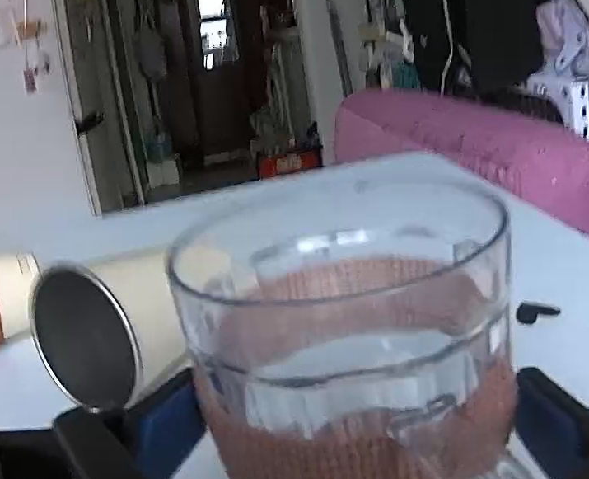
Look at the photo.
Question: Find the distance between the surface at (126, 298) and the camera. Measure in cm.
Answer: 28.7 cm.

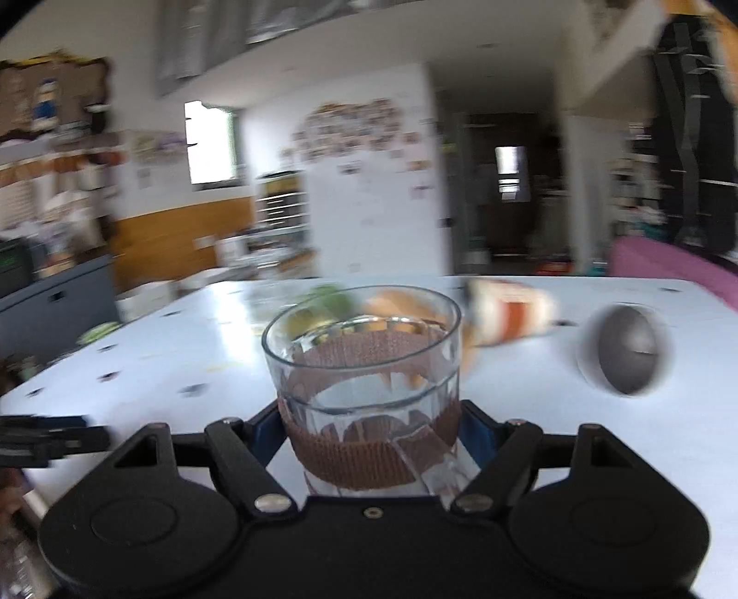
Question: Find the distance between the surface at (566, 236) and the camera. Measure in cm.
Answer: 290.7 cm.

